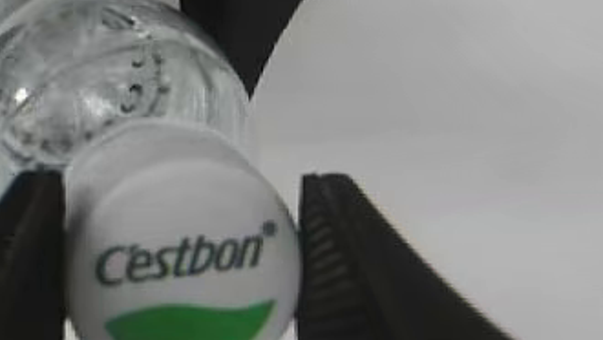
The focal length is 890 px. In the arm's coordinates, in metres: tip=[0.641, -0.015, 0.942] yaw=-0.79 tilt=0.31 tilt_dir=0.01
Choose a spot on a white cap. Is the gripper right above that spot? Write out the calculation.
White cap: at (181, 280)
Spot straight below the gripper: (186, 242)
Gap right in the image: about -0.003 m
Gap up in the image: about 0.000 m
Image right, in the arm's axes = (cos(yaw), sin(yaw)) = (cos(-0.79), sin(-0.79)) = (0.704, -0.710)
Image up, in the arm's axes = (-sin(yaw), cos(yaw)) = (0.710, 0.704)
Move = gap right * image right + gap up * image up = -0.003 * (0.704, -0.710) + 0.000 * (0.710, 0.704) = (-0.002, 0.002) m
Target = tip + move = (0.641, -0.015) + (-0.002, 0.002) = (0.639, -0.013) m
Distance to move = sqrt((-0.002)^2 + 0.002^2) = 0.003 m
Lined up (within 0.02 m)? 0.003 < 0.02, so yes
